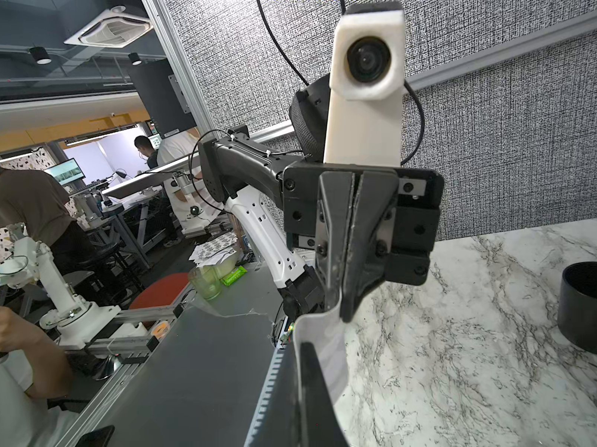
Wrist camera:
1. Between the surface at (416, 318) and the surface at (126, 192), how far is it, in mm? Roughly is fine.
940
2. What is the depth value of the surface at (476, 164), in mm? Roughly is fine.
656
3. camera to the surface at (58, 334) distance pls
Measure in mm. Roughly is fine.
832
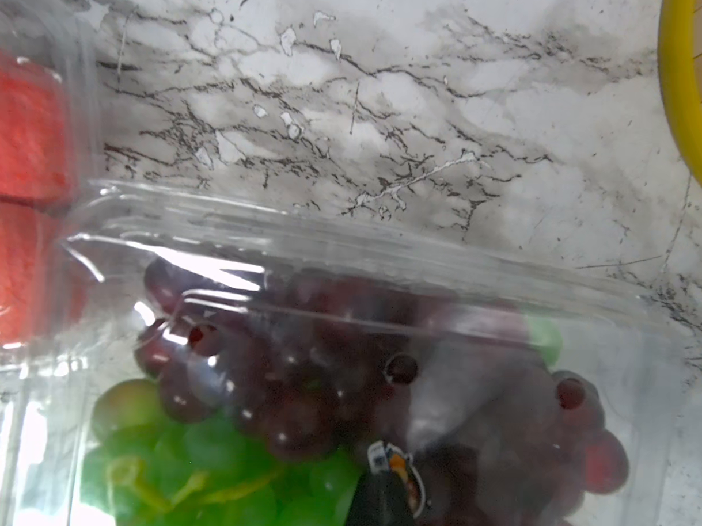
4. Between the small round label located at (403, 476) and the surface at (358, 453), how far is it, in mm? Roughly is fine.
15
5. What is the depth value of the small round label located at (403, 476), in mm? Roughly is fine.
90
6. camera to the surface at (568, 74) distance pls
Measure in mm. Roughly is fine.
175
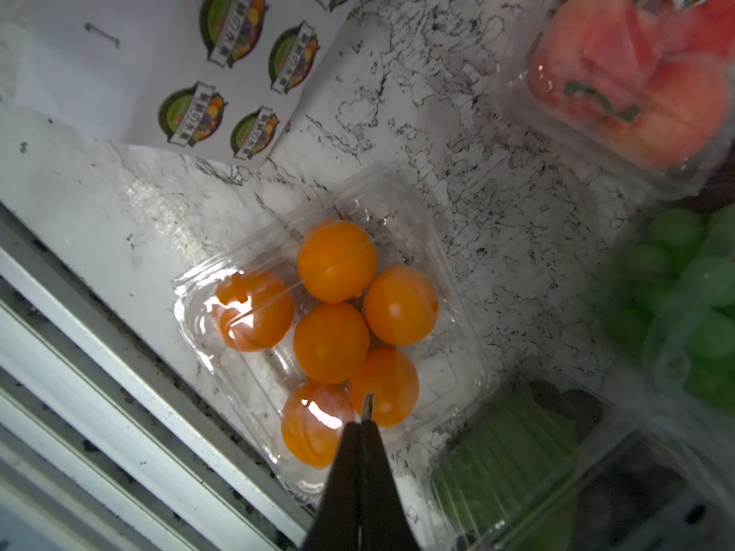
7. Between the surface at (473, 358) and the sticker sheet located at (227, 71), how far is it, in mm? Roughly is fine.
167
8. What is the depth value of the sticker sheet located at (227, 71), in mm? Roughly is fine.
95
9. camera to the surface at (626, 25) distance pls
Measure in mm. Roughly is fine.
114
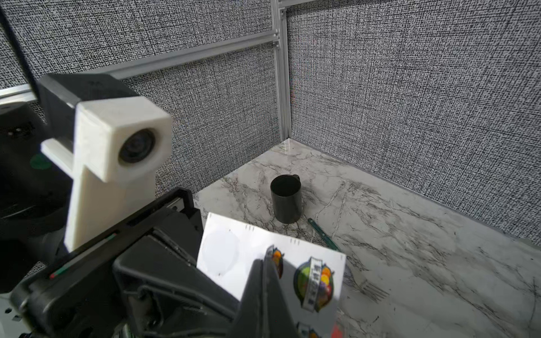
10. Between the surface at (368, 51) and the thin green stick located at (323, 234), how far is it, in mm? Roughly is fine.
492
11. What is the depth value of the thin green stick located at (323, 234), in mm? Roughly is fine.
481
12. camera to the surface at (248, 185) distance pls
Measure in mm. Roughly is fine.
680
